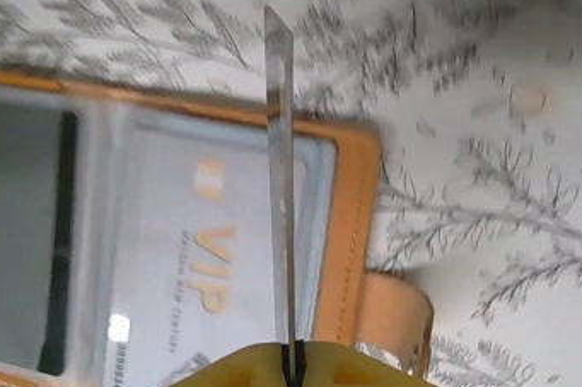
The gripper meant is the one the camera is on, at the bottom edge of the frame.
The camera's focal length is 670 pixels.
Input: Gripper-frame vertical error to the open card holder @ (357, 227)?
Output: down 3.3 cm
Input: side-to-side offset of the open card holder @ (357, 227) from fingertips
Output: right 2.0 cm
